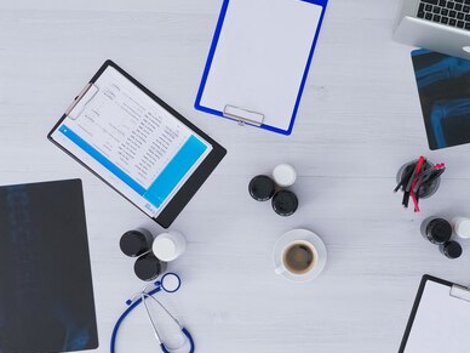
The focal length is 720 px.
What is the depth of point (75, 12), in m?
1.600
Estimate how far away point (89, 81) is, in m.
1.598
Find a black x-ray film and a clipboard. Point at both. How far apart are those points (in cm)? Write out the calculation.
Black x-ray film: at (23, 269), depth ≈ 158.7 cm
Clipboard: at (136, 143), depth ≈ 159.5 cm
Difference in the image plane ≈ 36.9 cm
Depth difference = 159.5 − 158.7 = 0.8 cm
Straight-line distance = √(difference in the image plane² + depth difference²) = √(36.9² + 0.8²) = 36.9 cm
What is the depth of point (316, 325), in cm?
161.1
